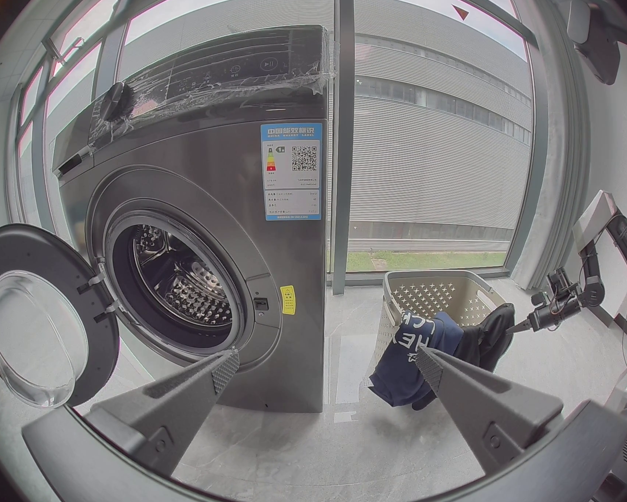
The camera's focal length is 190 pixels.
**Question:** How far from the camera would you say the spot at <280, 359> is (centimetres)? Answer in JSON.
**Answer:** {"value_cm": 35.1}

**Question:** Give me the range from the camera to the spot at <480, 260>. I need it in centimetres. Answer in JSON.
**Answer:** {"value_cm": 115.6}

**Question:** What's the depth of the spot at <454, 186> in this frame (centimetres)? Answer in JSON.
**Answer:** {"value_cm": 92.9}

**Question:** Next, the distance between the spot at <401, 225> and the spot at <280, 359>. I need it in centimetres. Answer in JSON.
**Answer:** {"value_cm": 98.1}

**Question:** Is it more than 25 cm from the camera to the spot at <317, 378>? Answer in JSON.
**Answer:** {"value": true}

